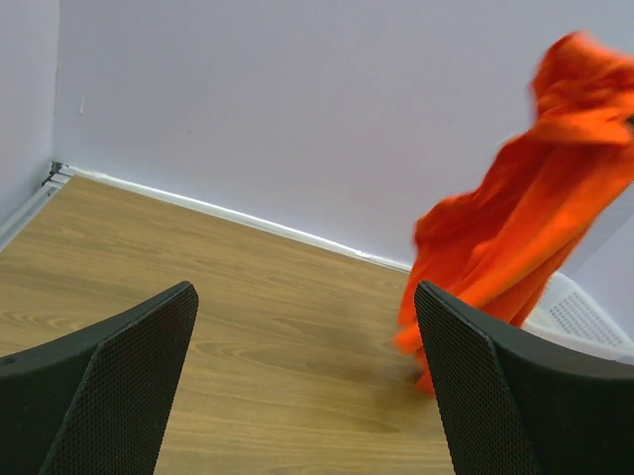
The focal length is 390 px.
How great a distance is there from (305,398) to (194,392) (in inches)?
5.48

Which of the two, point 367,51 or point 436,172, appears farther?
point 436,172

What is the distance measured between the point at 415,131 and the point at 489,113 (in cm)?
14.4

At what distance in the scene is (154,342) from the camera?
0.367 ft

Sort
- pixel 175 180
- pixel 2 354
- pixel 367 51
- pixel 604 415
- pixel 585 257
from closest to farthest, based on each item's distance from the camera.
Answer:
pixel 604 415 < pixel 2 354 < pixel 367 51 < pixel 175 180 < pixel 585 257

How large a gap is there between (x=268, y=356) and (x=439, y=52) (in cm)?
56.5

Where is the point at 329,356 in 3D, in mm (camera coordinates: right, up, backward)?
(14, -167, -571)

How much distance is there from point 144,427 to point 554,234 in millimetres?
331

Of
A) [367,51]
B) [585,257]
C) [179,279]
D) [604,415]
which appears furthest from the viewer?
[585,257]

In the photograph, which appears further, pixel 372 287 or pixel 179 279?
pixel 372 287

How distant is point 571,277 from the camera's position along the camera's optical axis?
995 millimetres

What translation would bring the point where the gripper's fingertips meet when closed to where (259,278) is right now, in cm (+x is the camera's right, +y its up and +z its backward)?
(-9.6, -4.3, -49.8)

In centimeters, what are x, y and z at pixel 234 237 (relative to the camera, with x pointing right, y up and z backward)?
(-15.7, 1.1, -71.1)

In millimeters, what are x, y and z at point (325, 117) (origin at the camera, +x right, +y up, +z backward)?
(10, 227, -698)

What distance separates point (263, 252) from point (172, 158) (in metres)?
0.240

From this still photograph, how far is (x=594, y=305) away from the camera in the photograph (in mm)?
910

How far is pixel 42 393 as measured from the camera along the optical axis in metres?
0.067

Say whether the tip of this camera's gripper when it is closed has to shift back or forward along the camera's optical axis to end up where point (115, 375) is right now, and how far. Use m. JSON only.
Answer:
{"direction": "back", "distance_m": 0.058}

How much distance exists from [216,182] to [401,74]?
39.0 cm

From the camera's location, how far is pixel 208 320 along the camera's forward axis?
53.2cm

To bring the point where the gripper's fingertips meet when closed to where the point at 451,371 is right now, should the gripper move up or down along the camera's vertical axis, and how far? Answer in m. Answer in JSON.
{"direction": "down", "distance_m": 0.021}

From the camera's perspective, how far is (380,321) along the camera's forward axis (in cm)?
69.2

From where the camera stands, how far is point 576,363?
71mm

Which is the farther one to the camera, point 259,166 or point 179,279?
point 259,166

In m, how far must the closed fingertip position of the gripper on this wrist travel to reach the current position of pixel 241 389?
0.366

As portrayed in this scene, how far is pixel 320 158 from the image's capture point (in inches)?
29.17

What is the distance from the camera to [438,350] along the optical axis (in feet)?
0.399
